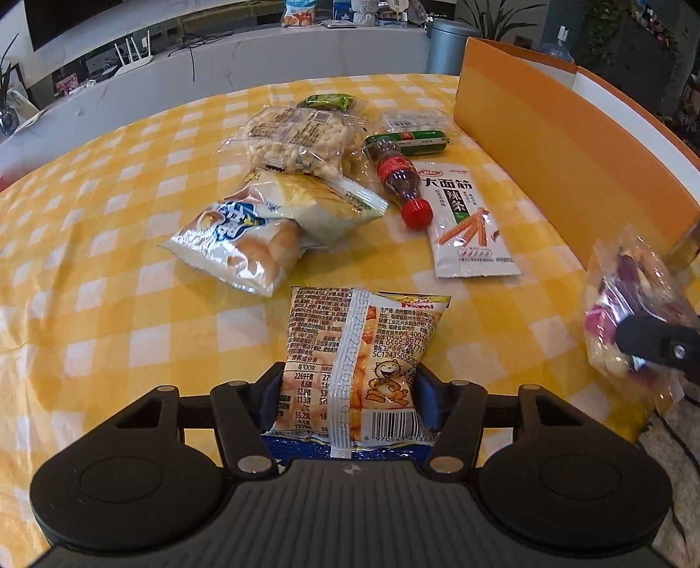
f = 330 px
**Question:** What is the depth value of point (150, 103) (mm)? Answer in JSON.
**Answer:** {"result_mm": 1125}

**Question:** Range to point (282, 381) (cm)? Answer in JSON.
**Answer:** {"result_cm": 12.6}

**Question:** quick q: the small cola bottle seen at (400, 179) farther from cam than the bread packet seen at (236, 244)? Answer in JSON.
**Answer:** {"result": true}

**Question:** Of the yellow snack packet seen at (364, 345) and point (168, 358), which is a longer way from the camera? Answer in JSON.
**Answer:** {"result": "point (168, 358)"}

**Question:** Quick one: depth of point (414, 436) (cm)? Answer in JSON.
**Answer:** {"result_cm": 12.0}

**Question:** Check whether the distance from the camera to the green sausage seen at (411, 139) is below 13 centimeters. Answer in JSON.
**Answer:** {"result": false}

